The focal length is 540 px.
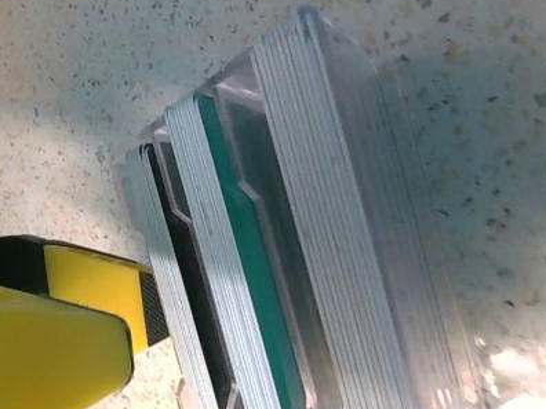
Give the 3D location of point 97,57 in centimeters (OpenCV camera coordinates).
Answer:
(-7.9, -6.6, 24.5)

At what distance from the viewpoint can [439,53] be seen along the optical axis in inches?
5.66

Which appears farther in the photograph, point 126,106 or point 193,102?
point 126,106

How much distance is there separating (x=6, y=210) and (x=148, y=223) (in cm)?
24.3

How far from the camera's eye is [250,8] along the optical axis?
0.598 ft

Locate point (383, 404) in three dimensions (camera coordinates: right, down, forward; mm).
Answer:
(17, 30, 80)

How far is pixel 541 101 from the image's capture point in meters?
0.130

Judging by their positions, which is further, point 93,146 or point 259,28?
point 93,146

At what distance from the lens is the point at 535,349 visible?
0.452 feet

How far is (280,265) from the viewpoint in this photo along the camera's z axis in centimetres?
10.7

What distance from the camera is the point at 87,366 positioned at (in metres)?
0.108

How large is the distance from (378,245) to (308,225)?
0.036 feet

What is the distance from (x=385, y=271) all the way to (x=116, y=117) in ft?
0.628

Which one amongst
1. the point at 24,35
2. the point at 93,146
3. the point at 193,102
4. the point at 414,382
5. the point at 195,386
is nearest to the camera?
the point at 414,382

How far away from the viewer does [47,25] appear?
0.269 meters

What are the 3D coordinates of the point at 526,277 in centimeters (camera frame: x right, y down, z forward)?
(6.3, 1.8, 13.7)

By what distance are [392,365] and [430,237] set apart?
76 millimetres

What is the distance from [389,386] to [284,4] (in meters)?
0.130

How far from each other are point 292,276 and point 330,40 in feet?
0.145

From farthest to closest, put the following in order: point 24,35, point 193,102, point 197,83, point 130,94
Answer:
point 24,35
point 130,94
point 197,83
point 193,102

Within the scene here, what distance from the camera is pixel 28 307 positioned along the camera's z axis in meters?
0.105

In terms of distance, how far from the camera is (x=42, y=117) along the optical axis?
28.9cm

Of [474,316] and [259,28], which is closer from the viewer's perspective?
[474,316]
